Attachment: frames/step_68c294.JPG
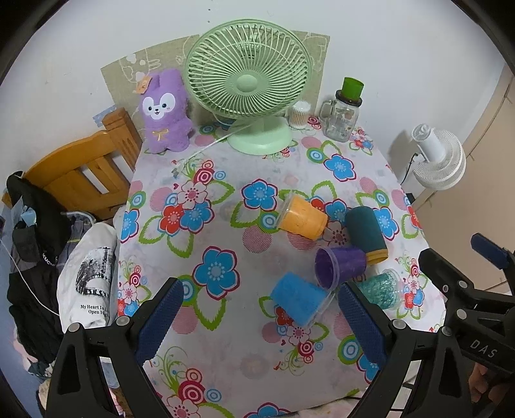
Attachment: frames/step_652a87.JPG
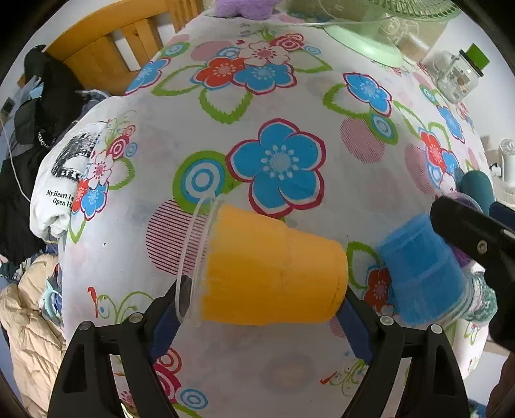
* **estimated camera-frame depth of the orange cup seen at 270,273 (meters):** 0.084
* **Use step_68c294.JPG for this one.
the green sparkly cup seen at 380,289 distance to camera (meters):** 0.265
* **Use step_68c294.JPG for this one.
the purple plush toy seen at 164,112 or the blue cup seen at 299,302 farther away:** purple plush toy
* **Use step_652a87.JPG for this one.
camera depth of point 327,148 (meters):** 0.167
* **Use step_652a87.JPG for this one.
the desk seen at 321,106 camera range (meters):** 0.177
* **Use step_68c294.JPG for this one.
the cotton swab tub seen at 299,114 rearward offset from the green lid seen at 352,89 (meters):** 0.119
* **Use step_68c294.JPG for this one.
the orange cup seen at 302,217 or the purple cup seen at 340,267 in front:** purple cup
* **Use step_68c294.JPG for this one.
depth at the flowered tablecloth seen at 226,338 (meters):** 0.290
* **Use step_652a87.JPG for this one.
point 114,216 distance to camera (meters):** 0.149
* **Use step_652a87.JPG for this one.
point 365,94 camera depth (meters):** 0.186
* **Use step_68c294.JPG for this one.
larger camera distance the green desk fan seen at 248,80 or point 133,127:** point 133,127
